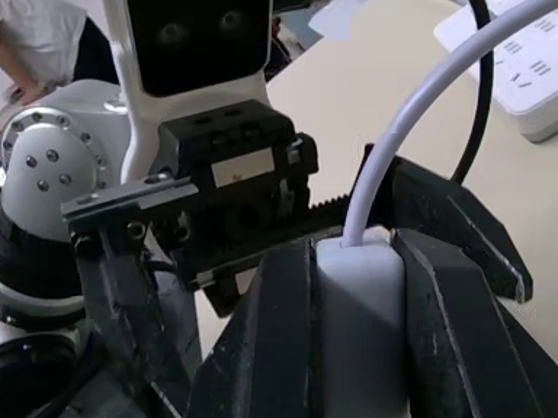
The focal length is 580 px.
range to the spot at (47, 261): 27 centimeters
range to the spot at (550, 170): 32 centimeters
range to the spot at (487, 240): 12 centimeters
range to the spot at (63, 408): 29 centimeters
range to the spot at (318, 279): 8 centimeters
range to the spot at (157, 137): 18 centimeters
